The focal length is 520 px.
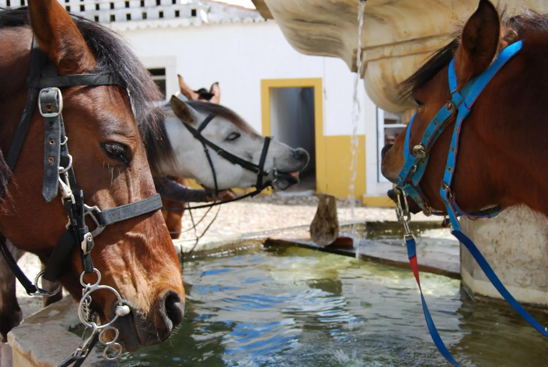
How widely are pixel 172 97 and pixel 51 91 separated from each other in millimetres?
2782

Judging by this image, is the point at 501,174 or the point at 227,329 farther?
the point at 227,329

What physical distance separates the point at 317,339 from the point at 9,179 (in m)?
1.89

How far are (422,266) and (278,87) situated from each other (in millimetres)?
9376

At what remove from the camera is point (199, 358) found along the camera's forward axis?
2.62m

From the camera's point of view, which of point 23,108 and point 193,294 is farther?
point 193,294

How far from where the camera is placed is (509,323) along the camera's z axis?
3037 millimetres

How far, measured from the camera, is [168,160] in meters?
4.29

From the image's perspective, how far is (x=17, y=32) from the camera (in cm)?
168

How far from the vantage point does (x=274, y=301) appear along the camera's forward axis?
3660mm

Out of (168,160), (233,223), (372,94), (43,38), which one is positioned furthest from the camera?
(233,223)

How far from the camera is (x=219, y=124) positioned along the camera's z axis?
171 inches

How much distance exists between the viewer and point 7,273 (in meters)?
2.93

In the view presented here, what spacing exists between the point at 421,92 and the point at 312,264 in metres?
3.03

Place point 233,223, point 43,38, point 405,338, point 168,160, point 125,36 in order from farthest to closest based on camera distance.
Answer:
1. point 125,36
2. point 233,223
3. point 168,160
4. point 405,338
5. point 43,38

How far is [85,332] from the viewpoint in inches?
117

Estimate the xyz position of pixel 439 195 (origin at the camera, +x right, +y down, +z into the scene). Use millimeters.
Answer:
(621, 46, 1967)

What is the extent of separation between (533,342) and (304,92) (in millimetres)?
15255

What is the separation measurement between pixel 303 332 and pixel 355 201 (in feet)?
27.0

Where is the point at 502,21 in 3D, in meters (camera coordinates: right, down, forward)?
(0.76, -0.54, 1.75)

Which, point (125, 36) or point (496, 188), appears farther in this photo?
point (125, 36)

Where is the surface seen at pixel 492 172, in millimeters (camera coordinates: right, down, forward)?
(714, -34, 1714)

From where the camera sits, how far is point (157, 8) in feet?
39.7
